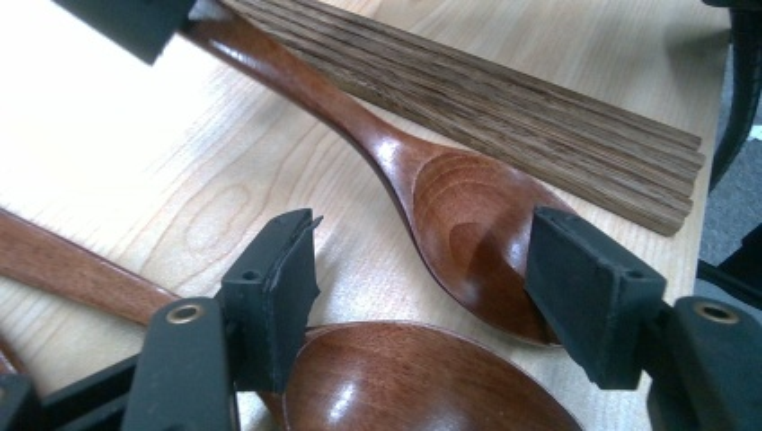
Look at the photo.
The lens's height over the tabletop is 10.3 centimetres.
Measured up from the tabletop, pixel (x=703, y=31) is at 0.0 centimetres.
